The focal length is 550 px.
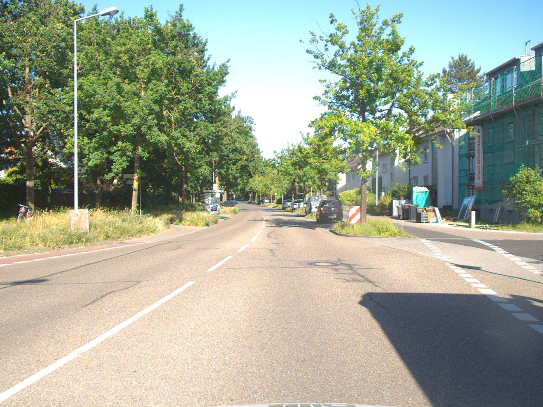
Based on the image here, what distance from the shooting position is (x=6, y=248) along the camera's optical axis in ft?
58.1

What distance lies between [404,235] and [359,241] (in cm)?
318

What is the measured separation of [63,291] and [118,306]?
201cm

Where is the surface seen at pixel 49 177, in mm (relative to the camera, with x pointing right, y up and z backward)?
(-16955, 1909, -42284)

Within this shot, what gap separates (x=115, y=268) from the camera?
1289cm

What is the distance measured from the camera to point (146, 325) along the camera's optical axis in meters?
6.83

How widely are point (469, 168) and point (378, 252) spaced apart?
2706 cm

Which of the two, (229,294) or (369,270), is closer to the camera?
(229,294)

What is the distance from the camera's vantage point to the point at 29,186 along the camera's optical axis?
33887 millimetres

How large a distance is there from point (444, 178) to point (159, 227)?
28255 mm

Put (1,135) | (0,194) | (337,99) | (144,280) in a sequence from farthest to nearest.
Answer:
(0,194) → (1,135) → (337,99) → (144,280)

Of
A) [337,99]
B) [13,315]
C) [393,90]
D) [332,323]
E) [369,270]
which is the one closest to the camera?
[332,323]

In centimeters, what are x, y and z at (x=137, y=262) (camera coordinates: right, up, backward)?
(-341, -143, -1409)

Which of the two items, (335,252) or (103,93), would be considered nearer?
(335,252)

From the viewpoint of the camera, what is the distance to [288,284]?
10.1 meters

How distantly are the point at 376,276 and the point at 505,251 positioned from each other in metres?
5.99

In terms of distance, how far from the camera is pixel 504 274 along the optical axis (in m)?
11.7

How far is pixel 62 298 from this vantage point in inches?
352

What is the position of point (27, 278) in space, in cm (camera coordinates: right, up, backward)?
(-503, -147, -1143)

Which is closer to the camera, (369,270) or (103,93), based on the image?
(369,270)

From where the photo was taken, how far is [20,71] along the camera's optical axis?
3128 centimetres

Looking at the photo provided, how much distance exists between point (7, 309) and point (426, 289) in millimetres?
6697

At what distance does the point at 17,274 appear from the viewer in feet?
39.8
